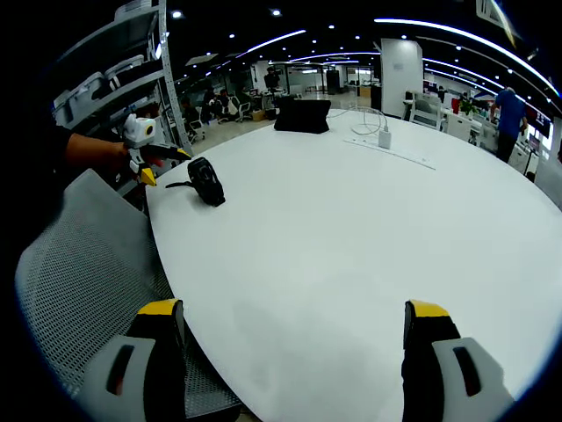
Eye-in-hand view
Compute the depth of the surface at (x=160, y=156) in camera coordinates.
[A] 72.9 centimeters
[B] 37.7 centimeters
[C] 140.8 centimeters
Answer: [B]
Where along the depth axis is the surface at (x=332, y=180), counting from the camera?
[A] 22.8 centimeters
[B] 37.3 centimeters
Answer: [B]
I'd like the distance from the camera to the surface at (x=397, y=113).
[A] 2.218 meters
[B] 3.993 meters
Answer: [B]
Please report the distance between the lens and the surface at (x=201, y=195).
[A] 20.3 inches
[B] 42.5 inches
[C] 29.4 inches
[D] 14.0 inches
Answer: [D]
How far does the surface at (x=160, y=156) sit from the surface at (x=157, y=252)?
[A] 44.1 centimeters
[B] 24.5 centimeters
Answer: [B]
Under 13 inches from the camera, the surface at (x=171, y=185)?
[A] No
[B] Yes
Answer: [A]
